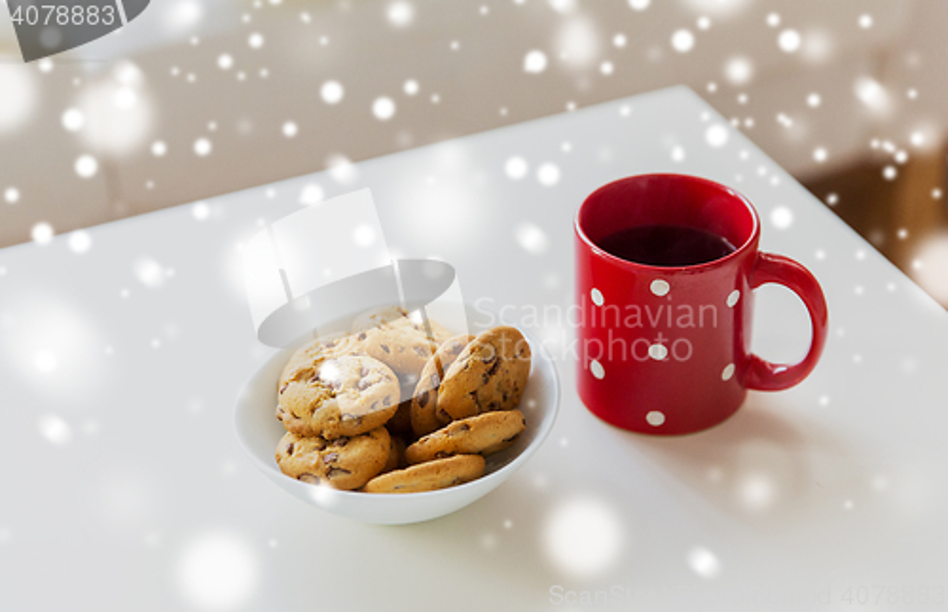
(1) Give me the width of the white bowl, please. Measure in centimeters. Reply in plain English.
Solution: Approximately 14.0cm.
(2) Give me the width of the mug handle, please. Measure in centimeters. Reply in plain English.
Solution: Approximately 3.9cm.
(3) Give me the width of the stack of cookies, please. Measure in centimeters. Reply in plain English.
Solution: Approximately 11.4cm.
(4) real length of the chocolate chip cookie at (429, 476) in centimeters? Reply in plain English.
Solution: I make the chocolate chip cookie at (429, 476) about 5.5cm.
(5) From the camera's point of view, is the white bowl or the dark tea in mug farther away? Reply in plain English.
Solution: The dark tea in mug is further.
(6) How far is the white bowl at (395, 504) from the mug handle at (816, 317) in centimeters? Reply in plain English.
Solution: About 22.3cm.
